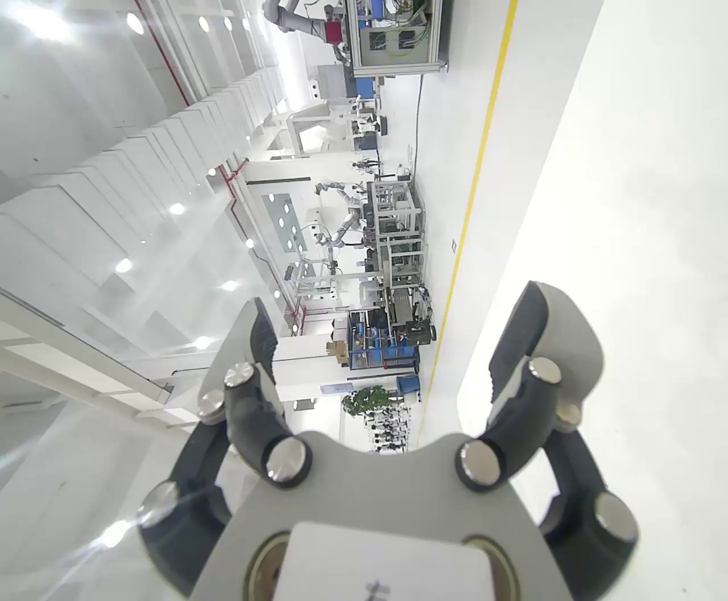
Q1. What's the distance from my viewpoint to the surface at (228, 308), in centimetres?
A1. The camera is 565.3cm from the surface at (228, 308).

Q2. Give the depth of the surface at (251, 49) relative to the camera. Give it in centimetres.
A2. I'd estimate 440.9cm.

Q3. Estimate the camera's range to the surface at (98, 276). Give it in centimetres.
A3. The camera is 245.2cm from the surface at (98, 276).

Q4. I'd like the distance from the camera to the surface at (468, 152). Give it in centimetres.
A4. 226.6cm, roughly.

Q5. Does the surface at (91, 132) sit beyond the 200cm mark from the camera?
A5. yes

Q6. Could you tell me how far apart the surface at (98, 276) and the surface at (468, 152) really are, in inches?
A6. Somewhere around 145.8in.

